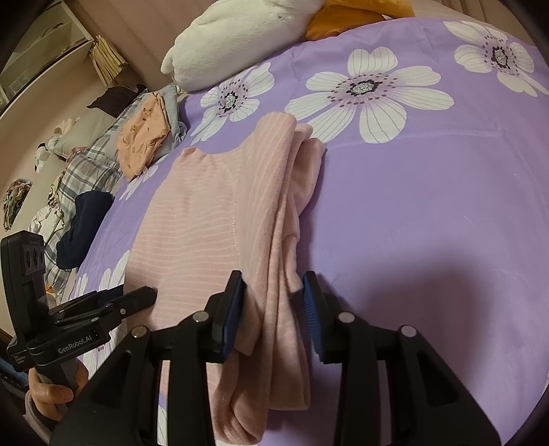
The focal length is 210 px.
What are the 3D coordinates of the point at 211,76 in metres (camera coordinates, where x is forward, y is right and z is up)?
(0.405, -0.157, 0.363)

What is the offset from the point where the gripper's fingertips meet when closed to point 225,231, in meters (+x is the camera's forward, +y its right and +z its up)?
(0.028, -0.039, 0.031)

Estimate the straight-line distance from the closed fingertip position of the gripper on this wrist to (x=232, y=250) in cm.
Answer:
4.0

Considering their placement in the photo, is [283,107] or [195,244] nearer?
[195,244]

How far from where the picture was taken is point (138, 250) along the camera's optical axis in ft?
0.602

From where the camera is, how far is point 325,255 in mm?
132

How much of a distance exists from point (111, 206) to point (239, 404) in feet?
2.481

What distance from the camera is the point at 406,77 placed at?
19.8 cm

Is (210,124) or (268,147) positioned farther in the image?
(210,124)

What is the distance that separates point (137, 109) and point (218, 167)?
1.880 ft

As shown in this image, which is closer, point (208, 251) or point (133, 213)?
point (208, 251)

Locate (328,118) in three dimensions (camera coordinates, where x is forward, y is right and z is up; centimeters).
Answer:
(21.7, 6.2, 12.2)

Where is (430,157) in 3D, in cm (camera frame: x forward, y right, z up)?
(12.7, 12.2, 5.3)

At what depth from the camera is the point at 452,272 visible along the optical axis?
8.4 cm

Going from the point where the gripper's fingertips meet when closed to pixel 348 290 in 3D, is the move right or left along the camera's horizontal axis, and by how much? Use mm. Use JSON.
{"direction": "right", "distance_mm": 41}

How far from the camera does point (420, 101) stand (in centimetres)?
16.2

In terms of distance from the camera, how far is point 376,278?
108 millimetres

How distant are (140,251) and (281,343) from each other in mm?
169

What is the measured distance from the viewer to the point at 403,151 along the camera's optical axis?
0.472 ft

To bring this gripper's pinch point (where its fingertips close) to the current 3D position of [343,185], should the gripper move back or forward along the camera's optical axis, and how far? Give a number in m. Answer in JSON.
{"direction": "forward", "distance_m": 0.027}

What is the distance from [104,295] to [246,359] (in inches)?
7.03

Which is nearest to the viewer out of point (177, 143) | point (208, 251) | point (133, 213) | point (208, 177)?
point (208, 251)

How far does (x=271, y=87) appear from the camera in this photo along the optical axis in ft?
1.161

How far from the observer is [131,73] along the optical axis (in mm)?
1021

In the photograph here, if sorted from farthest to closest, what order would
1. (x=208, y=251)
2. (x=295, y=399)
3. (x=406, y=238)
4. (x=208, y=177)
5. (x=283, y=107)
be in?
(x=283, y=107) > (x=208, y=177) > (x=208, y=251) > (x=406, y=238) > (x=295, y=399)

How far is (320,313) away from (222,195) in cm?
13.6

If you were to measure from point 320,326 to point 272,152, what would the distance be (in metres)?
0.105
